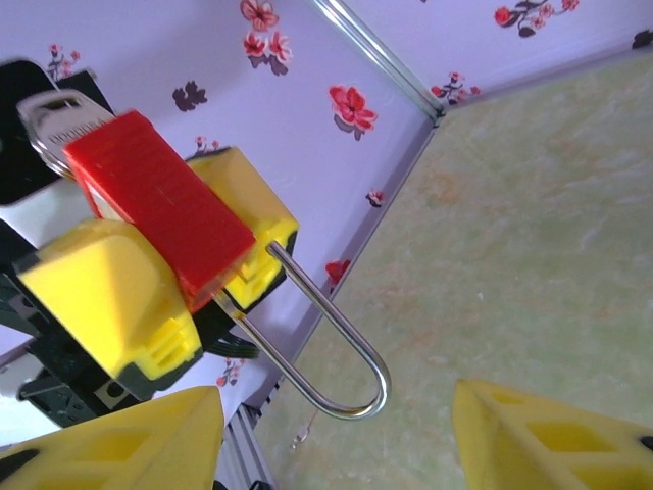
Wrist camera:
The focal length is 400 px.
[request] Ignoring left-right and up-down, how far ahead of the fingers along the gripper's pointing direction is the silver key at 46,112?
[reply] Roughly 2.9 inches ahead of the tips.
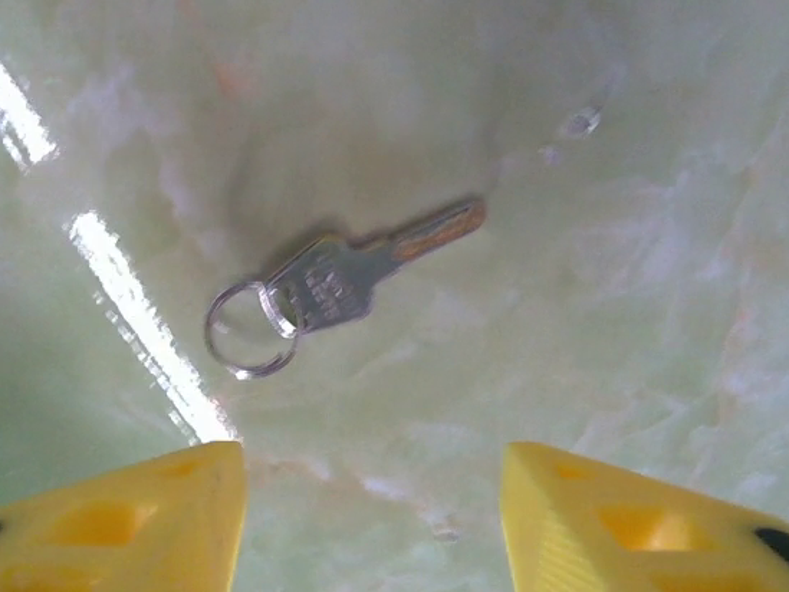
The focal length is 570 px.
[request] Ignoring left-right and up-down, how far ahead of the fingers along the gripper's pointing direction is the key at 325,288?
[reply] Roughly 1.6 inches ahead of the tips.
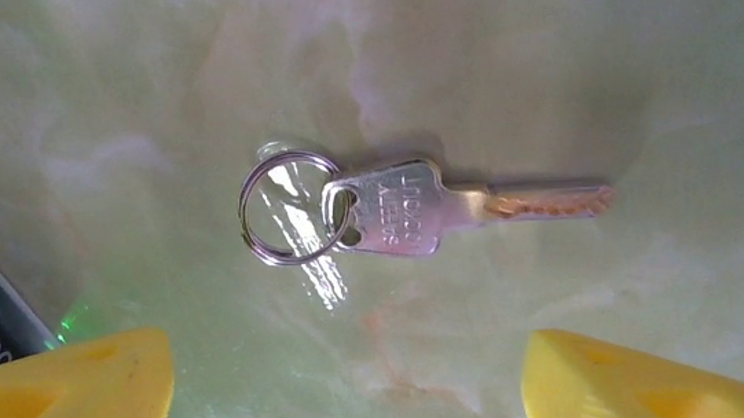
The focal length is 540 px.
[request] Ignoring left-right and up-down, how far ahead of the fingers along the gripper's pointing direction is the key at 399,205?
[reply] Roughly 0.6 inches ahead of the tips.
